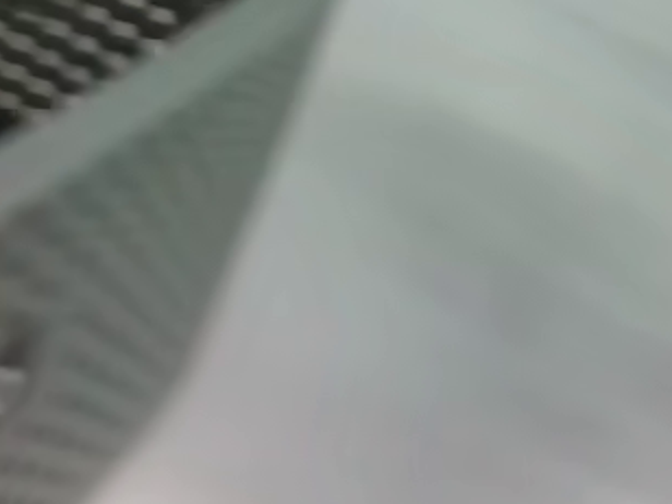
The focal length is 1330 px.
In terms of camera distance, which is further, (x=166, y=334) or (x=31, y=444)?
(x=166, y=334)

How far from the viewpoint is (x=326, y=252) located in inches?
17.90

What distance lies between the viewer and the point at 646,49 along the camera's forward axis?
0.674 meters

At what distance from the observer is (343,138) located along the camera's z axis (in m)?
0.516

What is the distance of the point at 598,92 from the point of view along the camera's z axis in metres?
0.615

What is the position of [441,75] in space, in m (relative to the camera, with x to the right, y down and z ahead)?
(0.046, -0.078, 0.582)

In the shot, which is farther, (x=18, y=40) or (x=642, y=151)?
(x=642, y=151)

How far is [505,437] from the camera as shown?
40.6 centimetres

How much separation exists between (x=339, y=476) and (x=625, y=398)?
0.115 metres

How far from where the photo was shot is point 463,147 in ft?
1.767

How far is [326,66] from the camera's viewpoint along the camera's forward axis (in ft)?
1.832

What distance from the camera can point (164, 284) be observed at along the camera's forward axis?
0.940 ft

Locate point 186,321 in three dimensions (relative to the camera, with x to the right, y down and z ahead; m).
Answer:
(-0.036, 0.017, 0.330)

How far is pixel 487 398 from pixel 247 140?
159 mm

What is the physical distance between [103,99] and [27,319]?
0.041m

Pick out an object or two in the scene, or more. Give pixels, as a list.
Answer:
- bin wall [36, 123]

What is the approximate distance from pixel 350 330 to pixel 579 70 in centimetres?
25.7

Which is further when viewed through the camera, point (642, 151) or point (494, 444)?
point (642, 151)
